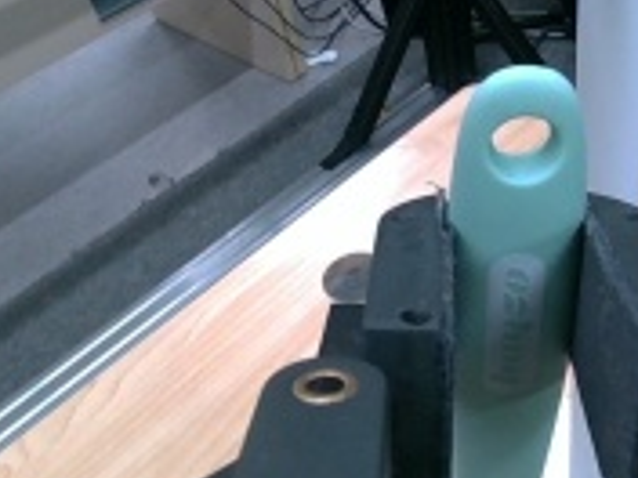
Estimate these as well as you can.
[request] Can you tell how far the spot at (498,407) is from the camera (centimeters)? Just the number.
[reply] 12.1
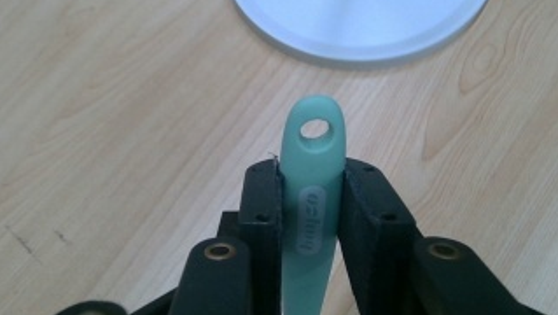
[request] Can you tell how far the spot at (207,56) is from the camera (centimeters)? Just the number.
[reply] 28.9
